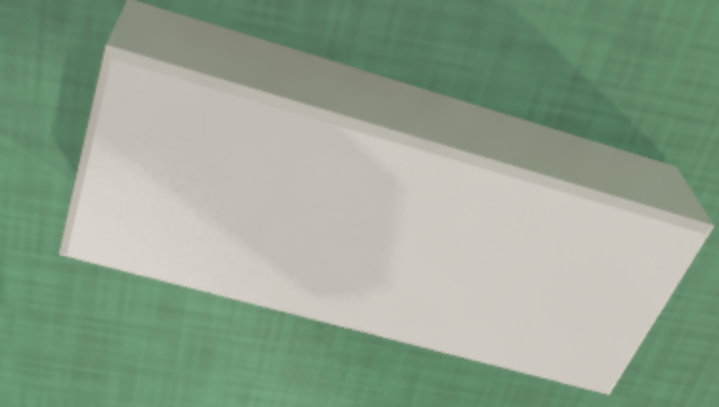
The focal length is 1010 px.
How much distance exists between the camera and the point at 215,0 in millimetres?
120

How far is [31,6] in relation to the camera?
11.9 cm

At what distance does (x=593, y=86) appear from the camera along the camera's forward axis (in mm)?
127

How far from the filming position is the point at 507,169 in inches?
4.50

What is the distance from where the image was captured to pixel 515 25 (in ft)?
0.402

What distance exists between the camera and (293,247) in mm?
118

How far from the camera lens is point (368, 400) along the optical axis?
0.498 ft

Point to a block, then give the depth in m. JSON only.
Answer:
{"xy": [373, 203], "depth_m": 0.115}

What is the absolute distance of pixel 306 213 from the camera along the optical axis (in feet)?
0.379
